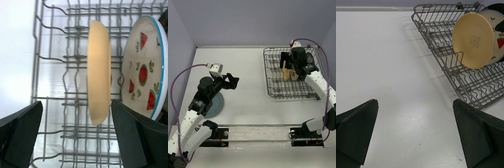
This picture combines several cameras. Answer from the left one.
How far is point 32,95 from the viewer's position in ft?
1.246

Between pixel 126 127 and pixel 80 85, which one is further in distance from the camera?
pixel 80 85

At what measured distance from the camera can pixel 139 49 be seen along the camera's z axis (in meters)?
0.283

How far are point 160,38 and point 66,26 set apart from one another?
290 millimetres

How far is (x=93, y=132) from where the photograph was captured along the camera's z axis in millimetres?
353

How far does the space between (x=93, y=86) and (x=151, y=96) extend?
0.103 m

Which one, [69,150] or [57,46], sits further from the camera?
[57,46]

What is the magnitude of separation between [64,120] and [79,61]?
0.165 meters

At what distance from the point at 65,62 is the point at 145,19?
0.218m

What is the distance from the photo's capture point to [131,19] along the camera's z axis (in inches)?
15.19

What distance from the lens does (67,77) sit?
382mm

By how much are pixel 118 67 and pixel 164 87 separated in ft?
0.676

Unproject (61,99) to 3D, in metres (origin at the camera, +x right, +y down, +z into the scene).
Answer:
(-0.062, 0.042, 0.376)

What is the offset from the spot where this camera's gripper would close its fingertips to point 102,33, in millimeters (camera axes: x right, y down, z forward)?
(37, -98, 64)

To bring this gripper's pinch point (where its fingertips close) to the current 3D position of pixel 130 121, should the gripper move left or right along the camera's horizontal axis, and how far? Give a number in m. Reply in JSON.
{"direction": "right", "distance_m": 0.039}

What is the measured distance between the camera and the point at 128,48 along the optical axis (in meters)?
0.335

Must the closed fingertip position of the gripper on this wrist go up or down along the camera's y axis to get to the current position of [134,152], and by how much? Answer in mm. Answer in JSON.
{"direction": "down", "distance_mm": 22}

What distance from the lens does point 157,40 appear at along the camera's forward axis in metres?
0.205

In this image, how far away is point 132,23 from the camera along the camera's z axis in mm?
387

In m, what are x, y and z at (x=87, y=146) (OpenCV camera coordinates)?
(0.008, 0.161, 0.351)

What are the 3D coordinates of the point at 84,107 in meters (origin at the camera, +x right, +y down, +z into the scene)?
(0.000, 0.061, 0.365)

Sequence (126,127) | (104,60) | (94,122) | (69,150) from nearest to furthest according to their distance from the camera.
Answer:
(126,127) < (104,60) < (94,122) < (69,150)

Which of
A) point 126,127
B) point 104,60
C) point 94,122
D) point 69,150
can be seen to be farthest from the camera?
point 69,150

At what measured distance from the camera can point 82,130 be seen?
0.357m

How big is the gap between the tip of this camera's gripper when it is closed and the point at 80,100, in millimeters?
221

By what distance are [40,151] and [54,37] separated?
0.317 metres

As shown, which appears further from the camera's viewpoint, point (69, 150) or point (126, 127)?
point (69, 150)
